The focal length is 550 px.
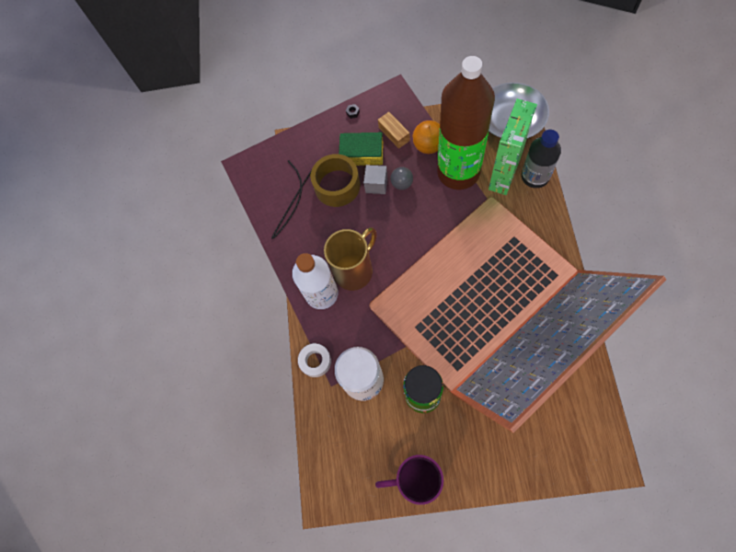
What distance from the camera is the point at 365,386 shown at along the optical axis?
882mm

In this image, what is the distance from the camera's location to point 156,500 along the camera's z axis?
66.23 inches

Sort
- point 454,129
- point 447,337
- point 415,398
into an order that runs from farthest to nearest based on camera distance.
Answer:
point 447,337
point 454,129
point 415,398

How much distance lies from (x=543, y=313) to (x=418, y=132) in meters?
0.43

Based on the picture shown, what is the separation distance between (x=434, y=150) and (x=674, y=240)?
3.742ft

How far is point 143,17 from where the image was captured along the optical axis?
6.230 ft

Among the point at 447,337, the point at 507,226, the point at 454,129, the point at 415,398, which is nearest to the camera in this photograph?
the point at 415,398

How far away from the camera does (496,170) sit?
103.4cm

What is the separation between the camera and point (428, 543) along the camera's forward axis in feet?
5.17

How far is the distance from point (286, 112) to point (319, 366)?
1420 millimetres

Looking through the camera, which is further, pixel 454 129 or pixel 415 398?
pixel 454 129

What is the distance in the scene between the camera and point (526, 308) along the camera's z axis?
1.00 m

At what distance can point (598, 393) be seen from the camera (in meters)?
0.95

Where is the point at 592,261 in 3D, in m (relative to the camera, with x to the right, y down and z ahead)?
(0.747, -0.047, 1.823)

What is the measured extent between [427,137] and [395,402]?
52.0 centimetres

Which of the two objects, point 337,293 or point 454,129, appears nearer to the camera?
point 454,129

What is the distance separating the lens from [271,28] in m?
2.30

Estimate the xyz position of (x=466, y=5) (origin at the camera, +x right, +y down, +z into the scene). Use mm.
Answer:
(405, -1105, 2248)

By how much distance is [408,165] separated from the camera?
3.750ft

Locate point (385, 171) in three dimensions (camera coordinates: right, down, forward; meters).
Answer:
(0.036, -0.209, 1.098)

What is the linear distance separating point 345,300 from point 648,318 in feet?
3.81

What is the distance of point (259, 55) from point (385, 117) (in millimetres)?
1327

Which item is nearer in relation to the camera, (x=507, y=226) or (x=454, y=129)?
(x=454, y=129)
